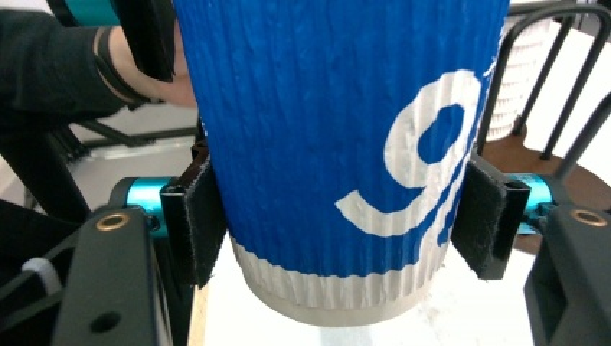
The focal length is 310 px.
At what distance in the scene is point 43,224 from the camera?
0.982 ft

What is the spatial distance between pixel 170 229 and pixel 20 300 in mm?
30

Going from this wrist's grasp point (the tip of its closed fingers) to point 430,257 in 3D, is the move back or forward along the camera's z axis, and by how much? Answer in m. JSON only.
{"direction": "back", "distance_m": 0.030}

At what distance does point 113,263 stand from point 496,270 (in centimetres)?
8.9

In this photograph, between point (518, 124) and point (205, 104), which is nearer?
point (205, 104)

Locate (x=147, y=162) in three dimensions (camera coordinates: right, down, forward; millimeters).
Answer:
(-588, -38, 1162)

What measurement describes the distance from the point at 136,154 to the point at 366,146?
4.344 ft

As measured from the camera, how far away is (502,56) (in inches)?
7.78

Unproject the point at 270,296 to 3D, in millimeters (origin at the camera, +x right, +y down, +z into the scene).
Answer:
(-10, 36, 90)

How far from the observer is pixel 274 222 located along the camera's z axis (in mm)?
74

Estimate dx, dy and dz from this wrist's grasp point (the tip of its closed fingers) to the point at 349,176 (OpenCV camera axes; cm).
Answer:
(0.0, -0.6, -4.9)

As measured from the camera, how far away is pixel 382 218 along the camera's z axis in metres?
0.07

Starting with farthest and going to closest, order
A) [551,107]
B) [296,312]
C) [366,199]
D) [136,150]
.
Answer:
[136,150], [551,107], [296,312], [366,199]

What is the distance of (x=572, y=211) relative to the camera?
0.07 metres

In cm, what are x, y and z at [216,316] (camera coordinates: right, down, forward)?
(-5.9, 9.6, 20.9)

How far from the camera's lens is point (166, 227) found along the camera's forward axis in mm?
77

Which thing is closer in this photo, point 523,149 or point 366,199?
point 366,199

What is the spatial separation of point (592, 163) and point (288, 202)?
1.063 ft

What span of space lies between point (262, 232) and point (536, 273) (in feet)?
0.22

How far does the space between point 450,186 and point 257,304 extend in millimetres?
176

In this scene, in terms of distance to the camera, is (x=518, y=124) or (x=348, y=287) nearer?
(x=348, y=287)

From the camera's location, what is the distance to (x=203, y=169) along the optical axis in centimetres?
8.5

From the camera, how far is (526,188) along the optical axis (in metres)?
0.07

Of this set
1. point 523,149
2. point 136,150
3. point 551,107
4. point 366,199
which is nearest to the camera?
point 366,199

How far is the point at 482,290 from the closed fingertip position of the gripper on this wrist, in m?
0.15

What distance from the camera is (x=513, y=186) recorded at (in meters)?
0.07

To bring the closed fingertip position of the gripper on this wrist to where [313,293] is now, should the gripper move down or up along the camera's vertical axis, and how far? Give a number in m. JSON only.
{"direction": "down", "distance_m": 0.025}
